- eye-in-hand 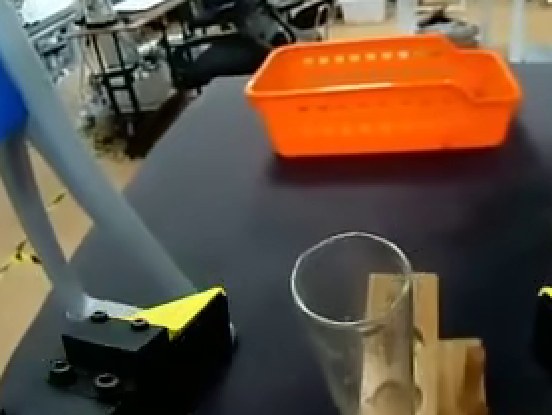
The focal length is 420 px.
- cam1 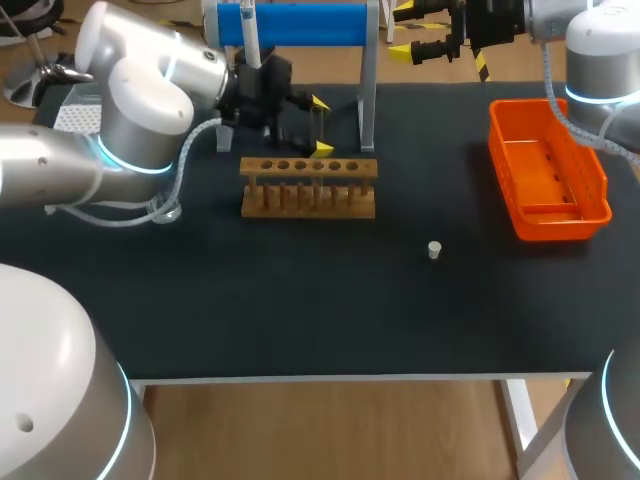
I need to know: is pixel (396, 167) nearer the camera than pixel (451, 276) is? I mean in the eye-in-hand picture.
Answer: No
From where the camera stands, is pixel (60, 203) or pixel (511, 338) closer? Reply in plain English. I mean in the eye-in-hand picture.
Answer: Pixel (511, 338), it seems.
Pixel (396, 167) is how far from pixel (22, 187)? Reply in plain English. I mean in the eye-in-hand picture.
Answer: ~35.2 cm
